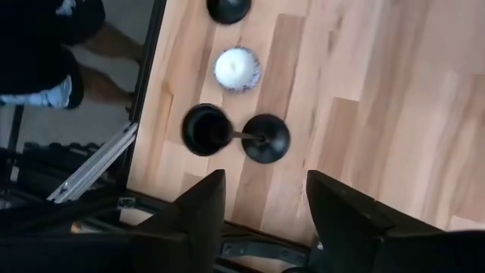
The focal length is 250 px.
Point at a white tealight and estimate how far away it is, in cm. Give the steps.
Location: (236, 68)
Edges: (214, 69), (258, 69)
Apparent span = 258 − 214 = 44 px
Actual span ≈ 6.0 cm
Depth = focal length × actual span ÷ apparent span = 250 × 6.0 ÷ 44 = 34.1 cm
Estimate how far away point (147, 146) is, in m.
0.390
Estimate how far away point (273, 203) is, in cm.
34.3
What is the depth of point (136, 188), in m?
0.393
